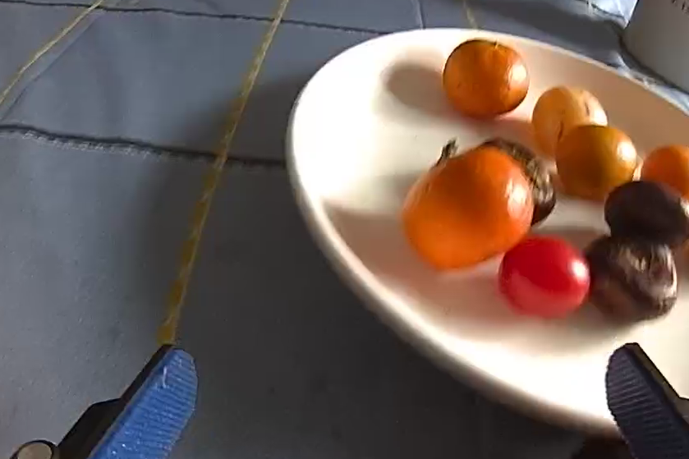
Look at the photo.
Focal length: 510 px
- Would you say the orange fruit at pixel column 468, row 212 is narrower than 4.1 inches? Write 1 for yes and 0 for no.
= 1
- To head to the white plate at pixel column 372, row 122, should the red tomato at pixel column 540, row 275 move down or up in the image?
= up
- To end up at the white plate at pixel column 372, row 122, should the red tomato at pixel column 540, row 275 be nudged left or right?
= left
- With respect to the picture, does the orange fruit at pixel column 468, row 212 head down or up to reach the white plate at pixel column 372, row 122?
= up
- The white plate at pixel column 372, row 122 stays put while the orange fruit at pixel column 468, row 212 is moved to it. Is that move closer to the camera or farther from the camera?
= farther
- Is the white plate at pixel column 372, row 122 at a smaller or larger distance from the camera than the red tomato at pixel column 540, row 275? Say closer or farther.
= farther
